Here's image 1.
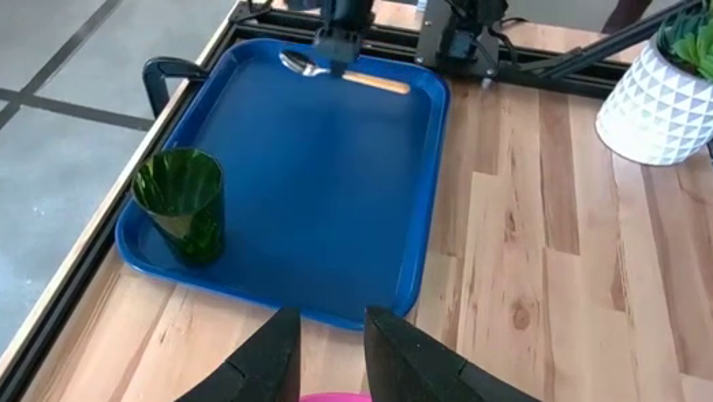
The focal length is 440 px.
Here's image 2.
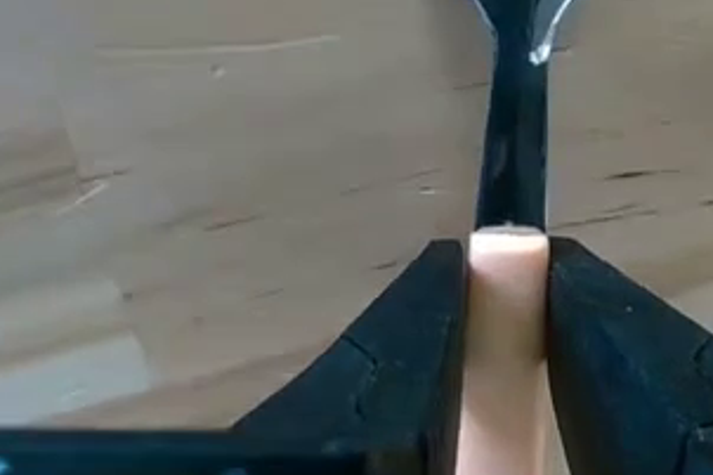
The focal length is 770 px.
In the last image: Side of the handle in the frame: right.
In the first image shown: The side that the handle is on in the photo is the left.
